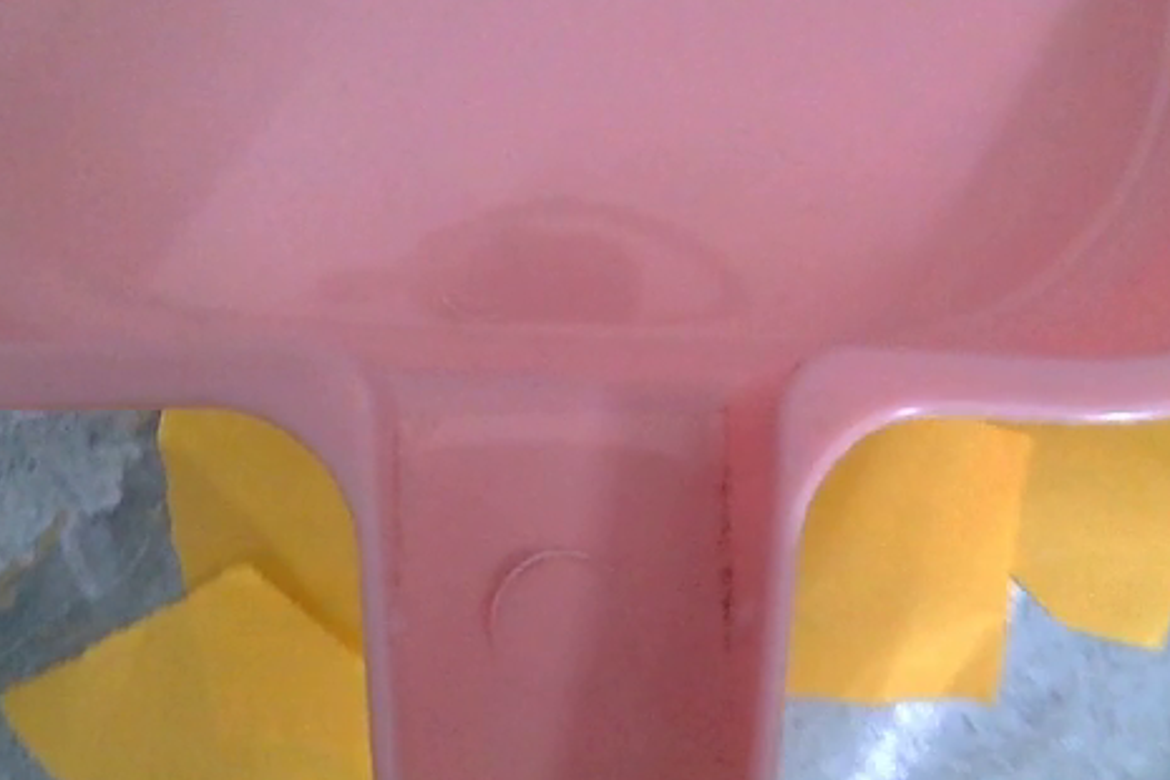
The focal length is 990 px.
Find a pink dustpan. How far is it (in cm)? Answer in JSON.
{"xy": [579, 215], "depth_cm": 9.1}
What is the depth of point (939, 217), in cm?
9.2
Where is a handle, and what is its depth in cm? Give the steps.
Position in the image: (574, 650)
Edges: (376, 747), (773, 747)
Size in the image = 773 − 376 = 397 px
True size ≈ 2.3 cm
Depth = focal length × true size / size in the image = 990 × 2.3 / 397 = 5.7 cm
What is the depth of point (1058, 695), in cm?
16.7
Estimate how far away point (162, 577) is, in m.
0.159
